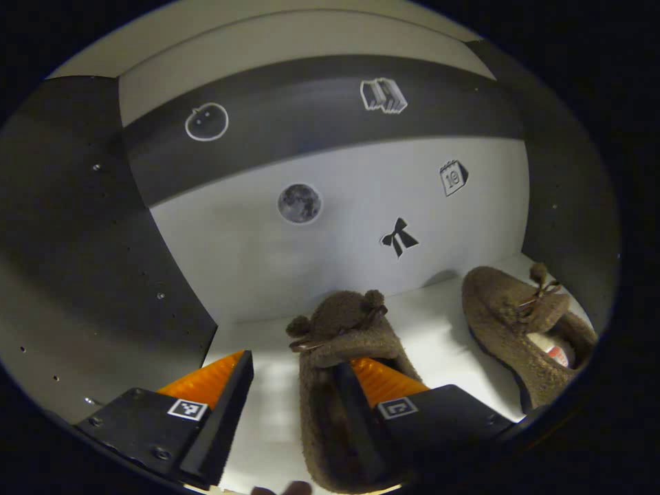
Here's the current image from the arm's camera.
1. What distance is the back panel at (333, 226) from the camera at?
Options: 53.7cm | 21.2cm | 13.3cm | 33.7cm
21.2cm
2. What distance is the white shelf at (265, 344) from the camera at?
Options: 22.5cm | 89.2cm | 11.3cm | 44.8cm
22.5cm
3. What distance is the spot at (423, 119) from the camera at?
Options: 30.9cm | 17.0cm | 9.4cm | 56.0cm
17.0cm
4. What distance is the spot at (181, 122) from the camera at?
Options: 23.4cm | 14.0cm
14.0cm
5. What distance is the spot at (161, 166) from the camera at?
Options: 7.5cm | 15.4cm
15.4cm
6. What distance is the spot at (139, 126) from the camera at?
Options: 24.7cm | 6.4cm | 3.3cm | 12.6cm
12.6cm
